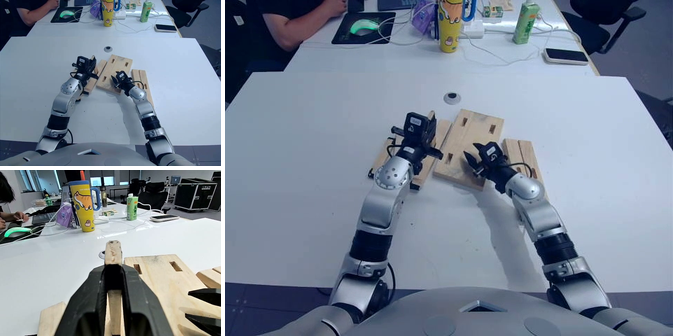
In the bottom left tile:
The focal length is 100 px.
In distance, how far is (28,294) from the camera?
223 millimetres

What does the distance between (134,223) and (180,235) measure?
0.270 metres

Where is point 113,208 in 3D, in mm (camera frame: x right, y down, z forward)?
(8, -520, 1048)

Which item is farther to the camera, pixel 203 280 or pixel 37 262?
pixel 37 262

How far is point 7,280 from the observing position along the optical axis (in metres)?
0.267

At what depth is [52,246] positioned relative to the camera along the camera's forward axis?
428 mm

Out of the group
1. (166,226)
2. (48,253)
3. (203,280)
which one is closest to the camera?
(203,280)

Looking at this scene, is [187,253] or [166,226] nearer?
[187,253]

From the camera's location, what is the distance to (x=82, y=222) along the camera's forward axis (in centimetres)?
52.3

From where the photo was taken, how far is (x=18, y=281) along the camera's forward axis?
0.850 ft

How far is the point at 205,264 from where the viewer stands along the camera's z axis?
271mm

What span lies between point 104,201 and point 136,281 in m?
1.246

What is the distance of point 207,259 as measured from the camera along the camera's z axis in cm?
29.0

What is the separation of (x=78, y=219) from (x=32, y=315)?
1.552 ft

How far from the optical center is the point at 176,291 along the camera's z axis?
0.179 m

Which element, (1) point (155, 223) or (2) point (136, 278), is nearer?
(2) point (136, 278)

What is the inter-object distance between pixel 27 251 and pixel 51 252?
0.118m

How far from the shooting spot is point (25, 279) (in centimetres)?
26.5

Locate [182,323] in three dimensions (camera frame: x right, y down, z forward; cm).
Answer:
(9.3, 8.4, 13.9)

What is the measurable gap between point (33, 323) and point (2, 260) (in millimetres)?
316

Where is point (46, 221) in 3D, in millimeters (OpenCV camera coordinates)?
(-487, -285, 771)

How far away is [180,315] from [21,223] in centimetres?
103.8

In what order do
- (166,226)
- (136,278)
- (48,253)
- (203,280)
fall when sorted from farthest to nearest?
(166,226), (48,253), (203,280), (136,278)
